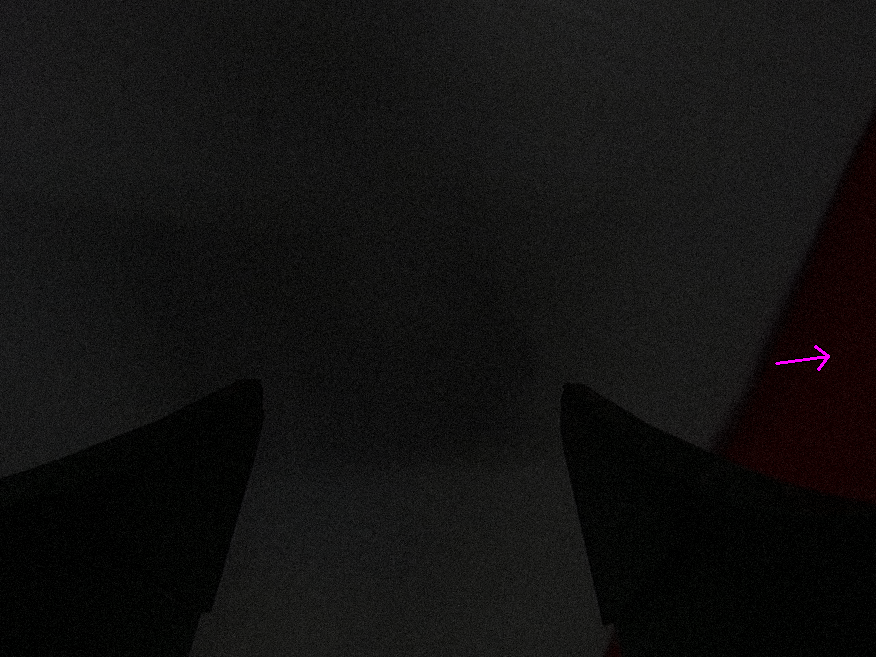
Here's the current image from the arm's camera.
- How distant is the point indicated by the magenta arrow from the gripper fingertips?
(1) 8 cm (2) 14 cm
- 2
